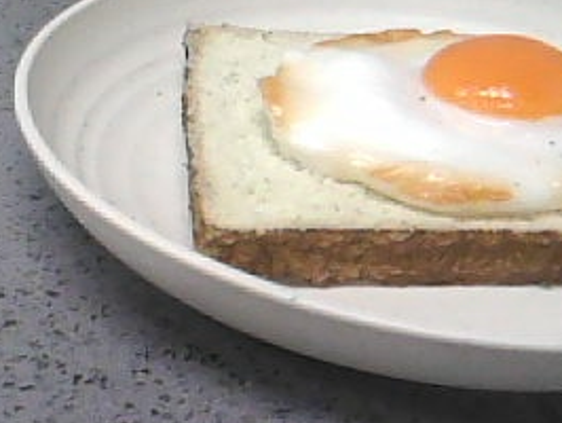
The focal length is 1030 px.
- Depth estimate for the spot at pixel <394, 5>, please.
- roughly 34.4 cm
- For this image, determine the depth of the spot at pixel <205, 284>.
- roughly 18.9 cm
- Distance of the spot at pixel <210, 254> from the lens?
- roughly 21.9 cm
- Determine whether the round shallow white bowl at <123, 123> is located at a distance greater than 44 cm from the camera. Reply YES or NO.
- NO
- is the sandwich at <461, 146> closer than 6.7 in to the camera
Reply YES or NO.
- NO
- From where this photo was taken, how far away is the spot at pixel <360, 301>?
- roughly 22.9 cm
